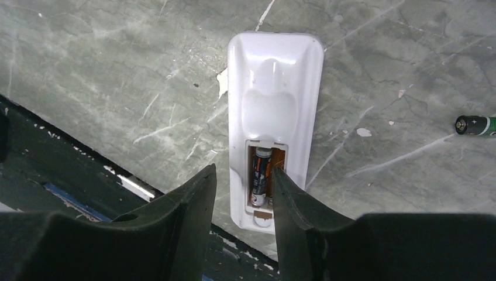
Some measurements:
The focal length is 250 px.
Q1. Does the ray from the fingers go within 3 cm of the battery at pixel (262, 152)?
A1. Yep

Q2. What distance along the pointing axis separates the jaws from the battery at pixel (262, 152)? Tell me briefly.
A2. Close to 0.9 cm.

